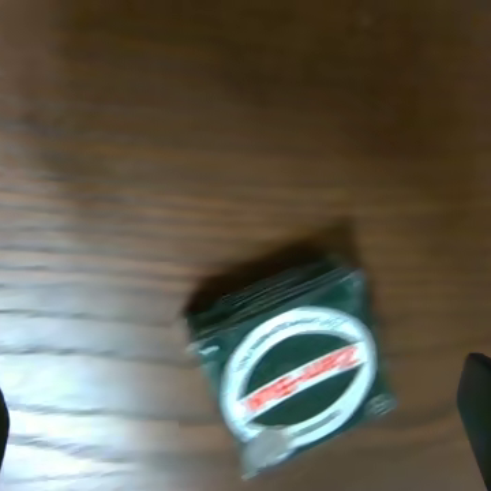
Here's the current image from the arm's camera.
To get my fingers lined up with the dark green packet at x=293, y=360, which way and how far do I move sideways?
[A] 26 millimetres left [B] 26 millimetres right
[B] 26 millimetres right
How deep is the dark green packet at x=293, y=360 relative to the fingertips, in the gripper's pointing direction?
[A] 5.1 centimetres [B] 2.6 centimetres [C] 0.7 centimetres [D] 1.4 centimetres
[A] 5.1 centimetres
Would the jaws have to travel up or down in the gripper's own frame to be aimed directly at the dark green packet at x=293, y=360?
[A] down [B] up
[A] down
